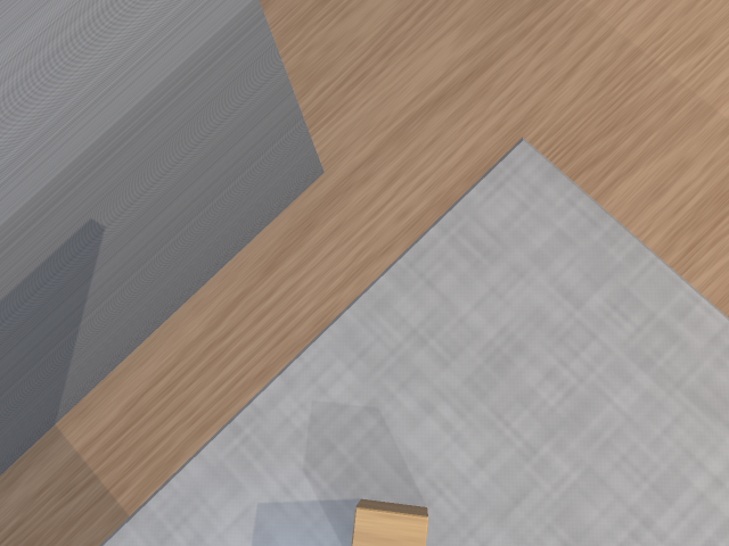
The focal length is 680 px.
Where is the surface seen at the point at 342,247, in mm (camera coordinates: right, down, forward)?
(-37, -42, 1109)

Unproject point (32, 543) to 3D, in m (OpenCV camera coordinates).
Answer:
(-0.515, 0.420, 1.048)

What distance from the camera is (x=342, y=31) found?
1192 mm

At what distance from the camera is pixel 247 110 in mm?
809

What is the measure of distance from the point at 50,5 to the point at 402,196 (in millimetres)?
694

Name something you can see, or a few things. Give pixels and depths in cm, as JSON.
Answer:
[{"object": "block", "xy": [388, 524], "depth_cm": 33.4}]

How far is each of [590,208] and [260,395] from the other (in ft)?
0.723

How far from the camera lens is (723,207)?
1075mm

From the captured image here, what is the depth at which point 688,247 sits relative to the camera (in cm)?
106.6

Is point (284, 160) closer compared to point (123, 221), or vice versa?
point (123, 221)

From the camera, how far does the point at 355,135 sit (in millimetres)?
1148

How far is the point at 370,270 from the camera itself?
3.601 feet

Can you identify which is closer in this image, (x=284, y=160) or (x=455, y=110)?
(x=284, y=160)

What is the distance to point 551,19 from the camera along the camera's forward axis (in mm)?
1166

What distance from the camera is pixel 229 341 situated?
1.091 meters

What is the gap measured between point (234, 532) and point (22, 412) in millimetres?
723

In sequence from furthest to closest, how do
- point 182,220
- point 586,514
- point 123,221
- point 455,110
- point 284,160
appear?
point 455,110 > point 284,160 > point 182,220 > point 123,221 > point 586,514

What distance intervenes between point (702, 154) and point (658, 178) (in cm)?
8.1
